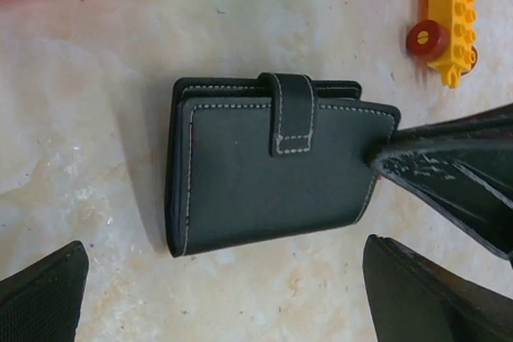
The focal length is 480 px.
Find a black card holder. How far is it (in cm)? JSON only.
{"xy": [274, 134], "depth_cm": 20.9}
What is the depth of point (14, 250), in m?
0.179
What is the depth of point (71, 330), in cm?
13.0
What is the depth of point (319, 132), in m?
0.219
